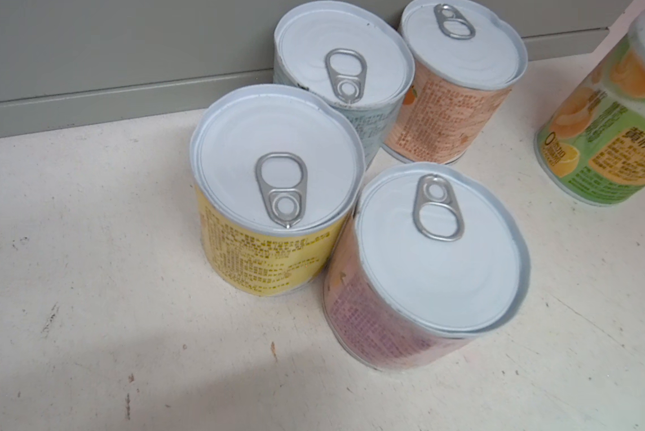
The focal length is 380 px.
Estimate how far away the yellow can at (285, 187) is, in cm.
16.0
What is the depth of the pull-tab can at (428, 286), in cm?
14.6
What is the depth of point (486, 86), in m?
0.20
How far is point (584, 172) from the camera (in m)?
0.25
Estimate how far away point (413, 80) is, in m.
0.21
